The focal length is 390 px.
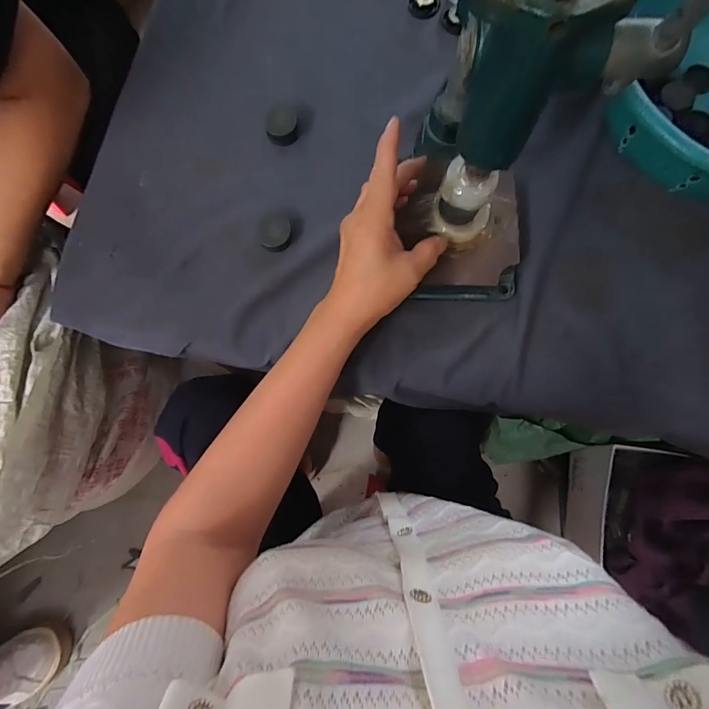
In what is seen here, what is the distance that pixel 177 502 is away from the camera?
0.286 meters

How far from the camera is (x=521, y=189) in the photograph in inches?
15.10

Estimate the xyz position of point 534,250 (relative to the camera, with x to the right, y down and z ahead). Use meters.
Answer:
(0.170, -0.098, 0.368)

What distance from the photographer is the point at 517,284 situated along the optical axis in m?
0.367

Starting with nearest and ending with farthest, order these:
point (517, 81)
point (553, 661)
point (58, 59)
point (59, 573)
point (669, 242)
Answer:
point (553, 661), point (517, 81), point (669, 242), point (58, 59), point (59, 573)

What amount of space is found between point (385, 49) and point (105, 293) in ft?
1.303

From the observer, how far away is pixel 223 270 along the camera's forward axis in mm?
375

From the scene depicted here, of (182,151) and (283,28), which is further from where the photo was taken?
(283,28)

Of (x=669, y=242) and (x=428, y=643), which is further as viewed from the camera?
(x=669, y=242)

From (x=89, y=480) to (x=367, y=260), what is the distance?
0.441 metres

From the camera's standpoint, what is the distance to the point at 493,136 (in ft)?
0.805

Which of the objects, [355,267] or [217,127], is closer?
[355,267]

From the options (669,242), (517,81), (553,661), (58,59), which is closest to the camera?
(553,661)

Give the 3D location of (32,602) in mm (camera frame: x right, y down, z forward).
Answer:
(-634, 488, 771)

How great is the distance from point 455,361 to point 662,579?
531 mm

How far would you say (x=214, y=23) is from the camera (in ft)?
1.481

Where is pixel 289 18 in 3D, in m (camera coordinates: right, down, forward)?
(-0.076, -0.391, 0.456)

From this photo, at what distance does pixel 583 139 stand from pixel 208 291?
406mm

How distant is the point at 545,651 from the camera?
7.29 inches

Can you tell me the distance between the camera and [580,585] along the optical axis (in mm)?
220

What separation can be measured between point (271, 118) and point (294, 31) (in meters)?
0.136

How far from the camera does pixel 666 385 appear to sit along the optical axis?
351mm

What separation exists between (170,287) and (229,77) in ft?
0.829
